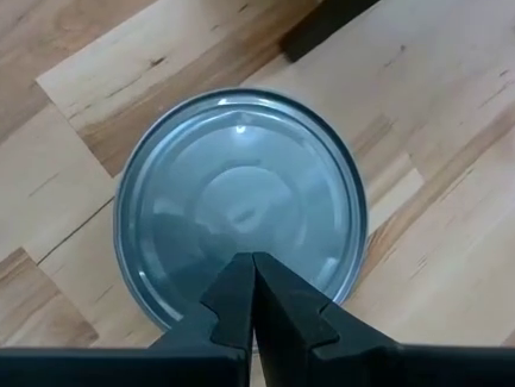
Does the extended centerline of the gripper come within 0.018 metres of the silver-blue tin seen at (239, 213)? True or false? true
What distance along the pointing axis separates the jaws from the silver-blue tin? 0.027 metres
